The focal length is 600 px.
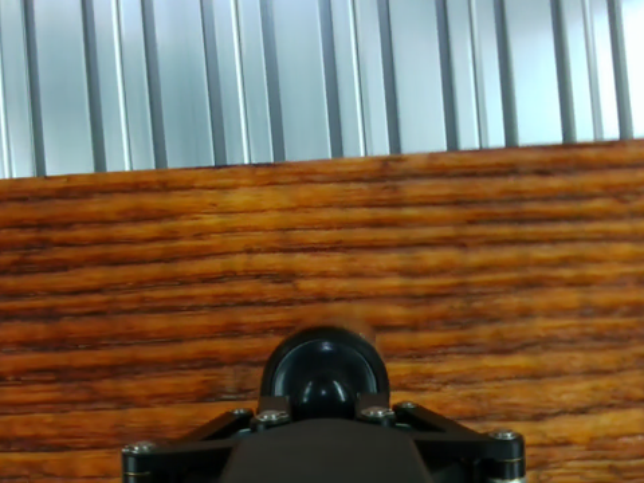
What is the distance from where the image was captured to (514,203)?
0.417 m

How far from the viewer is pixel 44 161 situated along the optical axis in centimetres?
41.2

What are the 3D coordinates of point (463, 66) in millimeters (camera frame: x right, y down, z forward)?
(98, -121, 420)

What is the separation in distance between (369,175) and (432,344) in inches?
4.87

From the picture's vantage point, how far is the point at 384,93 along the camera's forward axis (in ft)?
1.373

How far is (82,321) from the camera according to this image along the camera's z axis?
40.9 cm

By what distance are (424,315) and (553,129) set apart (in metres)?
0.157

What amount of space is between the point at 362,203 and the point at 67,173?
200 mm

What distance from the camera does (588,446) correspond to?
1.362ft

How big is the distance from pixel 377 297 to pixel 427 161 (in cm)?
9.9

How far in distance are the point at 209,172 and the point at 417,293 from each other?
0.539 ft

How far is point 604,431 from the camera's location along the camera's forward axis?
41.5cm

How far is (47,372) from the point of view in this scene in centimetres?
40.8

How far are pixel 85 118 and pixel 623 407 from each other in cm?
41.7

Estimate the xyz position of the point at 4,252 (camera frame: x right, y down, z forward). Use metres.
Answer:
(-0.212, 0.008, 0.409)

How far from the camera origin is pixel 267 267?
0.413m

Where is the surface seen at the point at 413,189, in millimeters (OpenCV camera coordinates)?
(63, -35, 416)

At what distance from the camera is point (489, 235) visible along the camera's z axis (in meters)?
0.417
